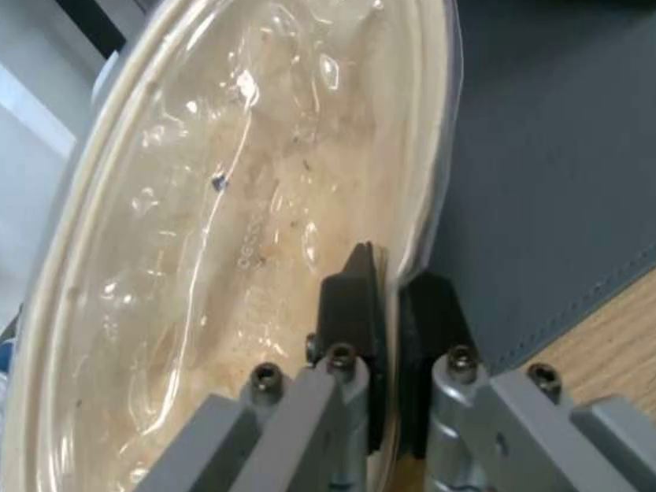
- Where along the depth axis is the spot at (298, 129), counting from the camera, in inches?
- ~7.1in
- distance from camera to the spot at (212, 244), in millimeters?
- ~188mm
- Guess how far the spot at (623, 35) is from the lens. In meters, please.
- ~0.162m
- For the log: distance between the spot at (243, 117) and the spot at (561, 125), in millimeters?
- ~146mm
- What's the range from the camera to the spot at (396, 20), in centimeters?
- ~14.3cm
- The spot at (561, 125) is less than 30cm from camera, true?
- yes
